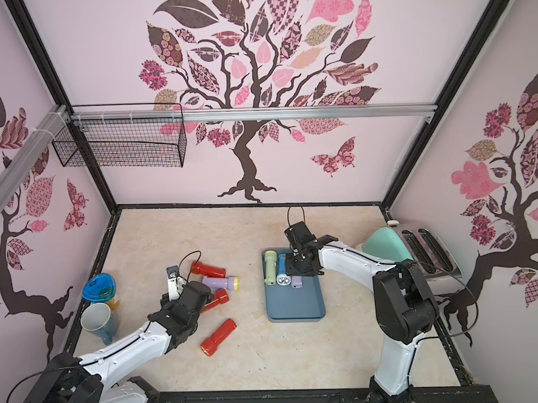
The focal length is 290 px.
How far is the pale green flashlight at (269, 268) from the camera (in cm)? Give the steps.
Physical size ≈ 12.4 cm
Edge pixels: (269, 250), (269, 285)
Size in the image = 285 - 250 = 35 px
Depth = focal length * physical size / size in the image = 290 * 12.4 / 35 = 102.7 cm
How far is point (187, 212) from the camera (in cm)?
123.0
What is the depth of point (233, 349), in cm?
86.1
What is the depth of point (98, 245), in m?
1.169
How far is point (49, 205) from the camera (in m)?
0.861
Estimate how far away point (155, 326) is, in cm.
60.0
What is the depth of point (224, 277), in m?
1.000
